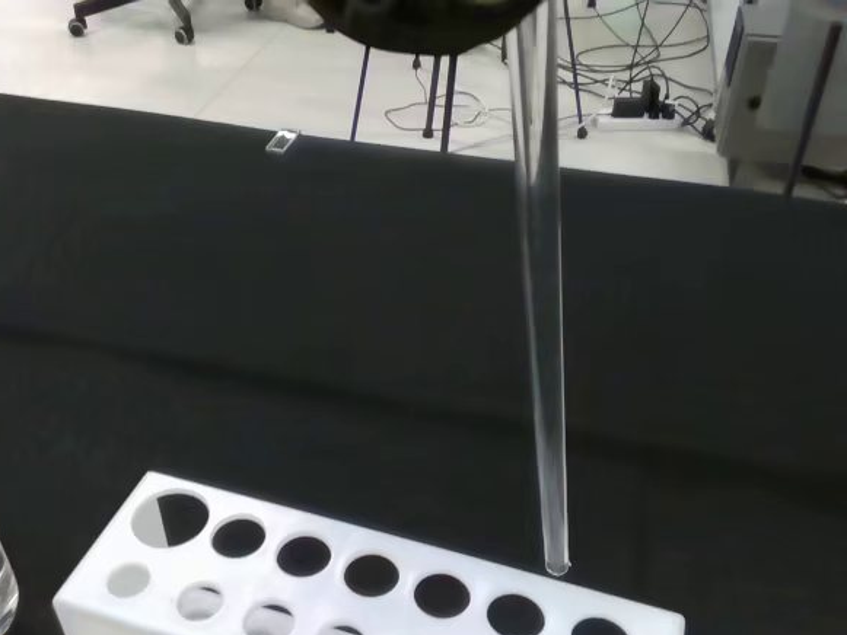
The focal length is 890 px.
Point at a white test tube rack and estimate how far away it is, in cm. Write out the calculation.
Position in the image: (350, 613)
Opposite edges: (61, 585), (578, 585)
Size in the image = 578 − 61 = 517 px
Actual size ≈ 19.8 cm
Depth = focal length × actual size ÷ size in the image = 890 × 19.8 ÷ 517 = 34.1 cm
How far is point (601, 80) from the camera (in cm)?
272.9
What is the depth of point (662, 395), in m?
0.561
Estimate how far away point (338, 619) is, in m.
0.333
